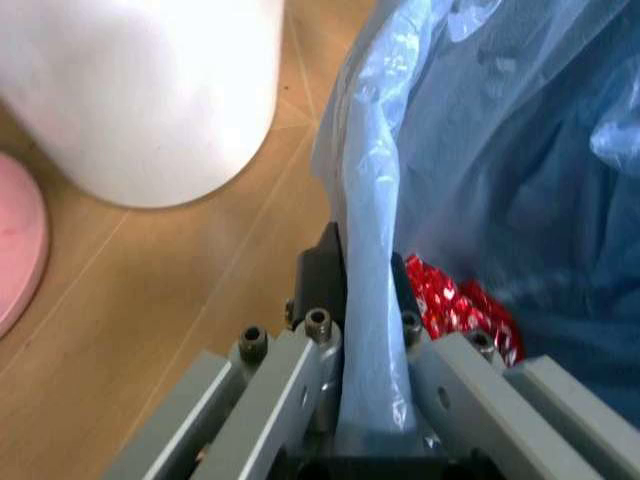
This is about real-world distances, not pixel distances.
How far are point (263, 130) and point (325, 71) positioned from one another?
0.160m

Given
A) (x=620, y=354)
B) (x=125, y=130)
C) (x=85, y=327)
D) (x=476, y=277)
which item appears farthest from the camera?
(x=85, y=327)

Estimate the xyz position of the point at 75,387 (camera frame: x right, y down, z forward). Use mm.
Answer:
(-263, 119, 350)

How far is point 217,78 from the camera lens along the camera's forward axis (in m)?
0.325

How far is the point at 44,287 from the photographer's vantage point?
378mm

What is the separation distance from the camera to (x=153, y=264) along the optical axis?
0.405m

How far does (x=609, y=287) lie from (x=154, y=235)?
17.49 inches

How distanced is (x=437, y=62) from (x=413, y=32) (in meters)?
0.060

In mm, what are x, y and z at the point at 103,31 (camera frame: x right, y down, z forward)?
(-163, -119, 244)

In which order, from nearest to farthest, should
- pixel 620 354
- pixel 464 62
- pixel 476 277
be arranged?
1. pixel 464 62
2. pixel 620 354
3. pixel 476 277

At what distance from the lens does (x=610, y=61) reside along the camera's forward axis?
15.1cm

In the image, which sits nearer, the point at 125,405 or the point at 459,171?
the point at 459,171

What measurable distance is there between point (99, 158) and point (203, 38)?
16.7cm

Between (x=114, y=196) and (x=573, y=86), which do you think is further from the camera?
(x=114, y=196)

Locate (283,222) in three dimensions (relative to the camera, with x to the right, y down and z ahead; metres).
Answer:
(-0.048, -0.020, 0.451)

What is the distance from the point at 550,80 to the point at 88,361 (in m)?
0.452

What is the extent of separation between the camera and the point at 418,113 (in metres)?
0.179

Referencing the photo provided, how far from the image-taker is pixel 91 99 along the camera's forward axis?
11.37 inches

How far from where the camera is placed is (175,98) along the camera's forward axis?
0.311 metres

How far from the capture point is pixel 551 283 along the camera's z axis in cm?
21.4

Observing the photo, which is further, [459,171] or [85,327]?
[85,327]

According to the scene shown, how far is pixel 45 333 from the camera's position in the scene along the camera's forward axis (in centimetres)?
36.2

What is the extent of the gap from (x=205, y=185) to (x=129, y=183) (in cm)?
8.7
